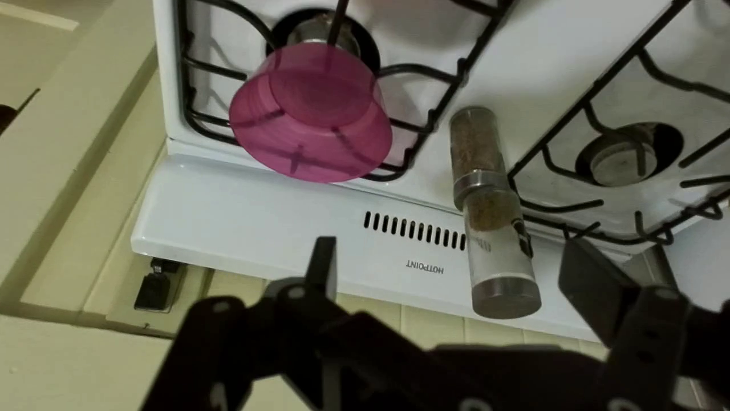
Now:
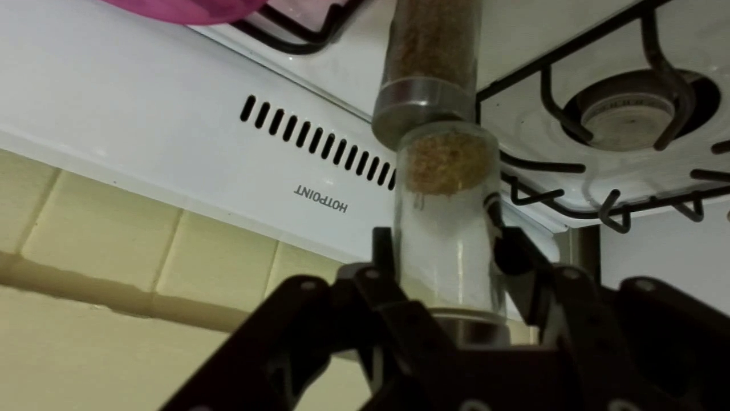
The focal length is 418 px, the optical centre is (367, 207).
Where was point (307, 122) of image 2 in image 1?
[404, 219]
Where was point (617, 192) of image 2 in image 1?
[639, 212]
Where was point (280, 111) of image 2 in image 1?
[386, 216]
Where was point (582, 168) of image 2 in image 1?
[601, 201]
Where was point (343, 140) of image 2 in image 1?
[430, 225]
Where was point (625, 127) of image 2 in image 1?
[623, 167]
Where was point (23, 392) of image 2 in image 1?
out of view
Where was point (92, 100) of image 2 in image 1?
[286, 234]
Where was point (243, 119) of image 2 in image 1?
[365, 226]
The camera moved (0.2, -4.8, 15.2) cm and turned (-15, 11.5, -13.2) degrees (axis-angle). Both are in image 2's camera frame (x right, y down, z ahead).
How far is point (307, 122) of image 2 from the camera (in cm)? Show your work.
Same point in image 1: (404, 219)
Lens distortion: small
Corrected for the turn = (404, 219) rotated by (15, -11.5, 13.2) degrees = (329, 107)
Shift in x = 329 - 307 = 22 px
Pixels from centre = 329 - 367 = -38 px
Depth = (focal length * move right - pixels from centre * move ahead) / shift = (418 * 0.2 - (-38) * 15.2) / 22 = (83.6 - (-577.6)) / 22 = 661.2 / 22 = 30.1 cm
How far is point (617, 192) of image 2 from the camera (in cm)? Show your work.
Same point in image 1: (639, 212)
Lens distortion: small
Corrected for the turn = (639, 212) rotated by (15, -11.5, 13.2) degrees = (540, 155)
Shift in x = 540 - 617 = -77 px
Pixels from centre = 540 - 367 = 173 px
Depth = (focal length * move right - pixels from centre * move ahead) / shift = (418 * 0.2 - 173 * 15.2) / (-77) = (83.6 - 2629.6) / (-77) = -2546 / (-77) = 33.1 cm
